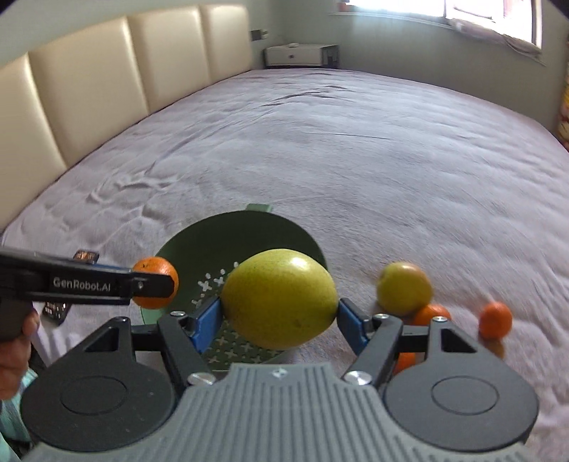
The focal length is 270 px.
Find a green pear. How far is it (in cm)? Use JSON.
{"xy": [279, 298], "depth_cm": 11.7}
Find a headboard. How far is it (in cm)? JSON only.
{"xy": [89, 92], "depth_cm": 71.2}
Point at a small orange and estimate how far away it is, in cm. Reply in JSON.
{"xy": [495, 320], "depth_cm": 22.1}
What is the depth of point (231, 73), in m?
1.400
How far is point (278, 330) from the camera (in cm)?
11.9
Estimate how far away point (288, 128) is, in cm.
69.5
